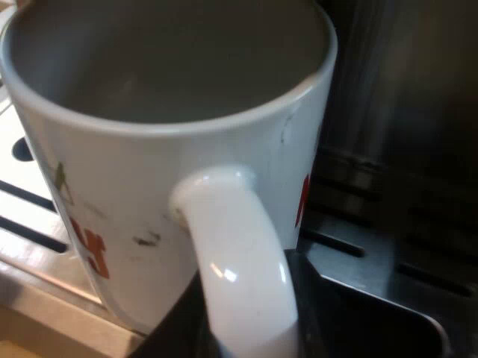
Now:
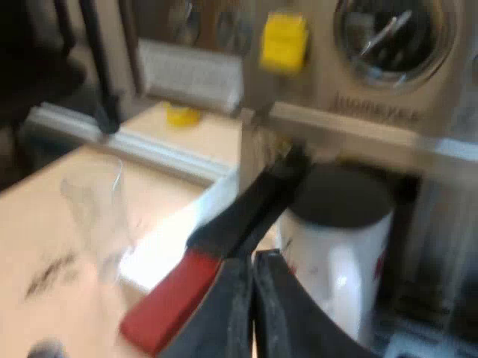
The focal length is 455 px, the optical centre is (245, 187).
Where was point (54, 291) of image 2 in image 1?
out of view
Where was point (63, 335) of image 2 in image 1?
out of view
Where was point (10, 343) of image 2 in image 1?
out of view
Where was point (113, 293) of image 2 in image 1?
out of view
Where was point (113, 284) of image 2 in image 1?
out of view
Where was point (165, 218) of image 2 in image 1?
out of view
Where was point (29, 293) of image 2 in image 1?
out of view
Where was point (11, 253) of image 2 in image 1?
out of view
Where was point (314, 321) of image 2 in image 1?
on the gripper
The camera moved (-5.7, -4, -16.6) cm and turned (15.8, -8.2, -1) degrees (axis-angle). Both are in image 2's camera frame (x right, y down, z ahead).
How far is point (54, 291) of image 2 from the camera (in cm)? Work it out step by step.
Match in image 1: out of view, so can't triangulate
Depth: about 48.1 cm
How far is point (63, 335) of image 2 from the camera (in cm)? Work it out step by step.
Match in image 1: out of view, so can't triangulate
Depth: about 43.4 cm
